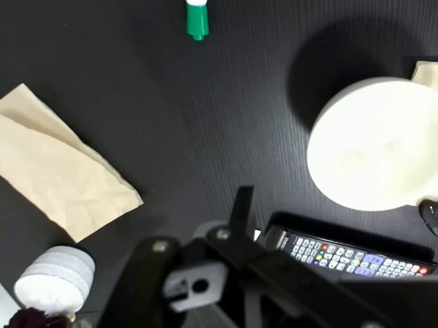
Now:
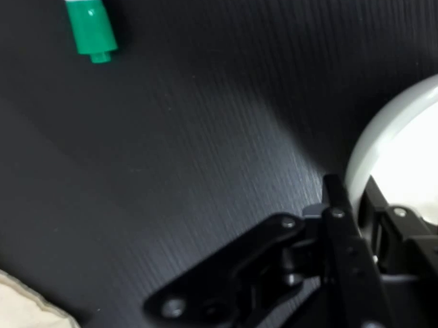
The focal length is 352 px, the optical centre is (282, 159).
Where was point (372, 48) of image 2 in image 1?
[354, 56]
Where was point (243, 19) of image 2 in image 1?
[283, 27]
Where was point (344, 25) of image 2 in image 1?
[340, 41]
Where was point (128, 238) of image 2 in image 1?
[184, 145]
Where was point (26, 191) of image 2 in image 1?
[127, 106]
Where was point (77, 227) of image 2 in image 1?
[153, 133]
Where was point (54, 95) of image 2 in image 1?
[160, 51]
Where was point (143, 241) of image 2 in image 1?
[192, 149]
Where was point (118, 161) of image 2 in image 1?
[189, 97]
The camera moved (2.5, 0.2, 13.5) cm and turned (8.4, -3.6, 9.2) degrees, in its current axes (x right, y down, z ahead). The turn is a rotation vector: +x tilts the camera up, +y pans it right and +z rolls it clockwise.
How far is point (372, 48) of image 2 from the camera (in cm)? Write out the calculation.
In image 1: (354, 56)
Lens distortion: small
With the camera's turn undone = (354, 56) rotated by (-8.4, 3.6, -9.2) degrees = (361, 97)
Shift in y = 97 - 48 = 49 px
Pixels from centre = 97 - 159 = -62 px
Depth = (focal length · move down - pixels from centre · move ahead) / shift = (352 · 0.2 - (-62) · 13.5) / 49 = (70.4 - (-837)) / 49 = 907.4 / 49 = 18.5 cm
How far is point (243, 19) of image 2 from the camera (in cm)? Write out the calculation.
In image 1: (283, 27)
Lens distortion: small
With the camera's turn undone = (283, 27) rotated by (-8.4, 3.6, -9.2) degrees = (288, 83)
Shift in y = 83 - 19 = 64 px
Pixels from centre = 83 - 159 = -76 px
Depth = (focal length · move down - pixels from centre · move ahead) / shift = (352 · 0.2 - (-76) · 13.5) / 64 = (70.4 - (-1026)) / 64 = 1096.4 / 64 = 17.1 cm
